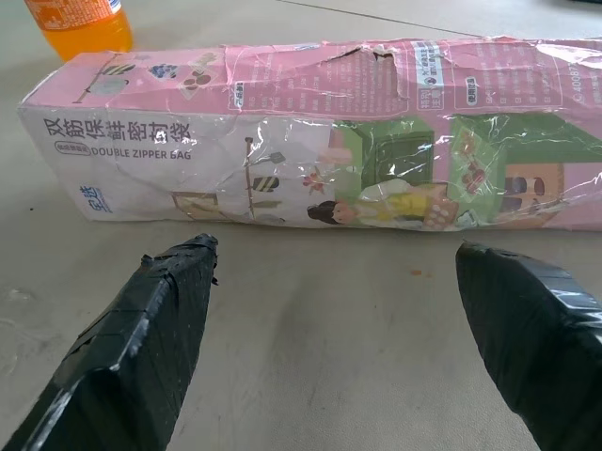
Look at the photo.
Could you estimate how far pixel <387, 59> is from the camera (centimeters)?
14.2 centimeters
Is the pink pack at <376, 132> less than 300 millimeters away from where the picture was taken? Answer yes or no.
yes
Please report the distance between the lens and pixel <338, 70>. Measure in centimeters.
14.2 centimeters
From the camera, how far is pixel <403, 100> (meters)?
0.133 meters
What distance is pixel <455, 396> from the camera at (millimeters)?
117 millimeters
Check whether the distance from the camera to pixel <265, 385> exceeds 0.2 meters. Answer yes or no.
no
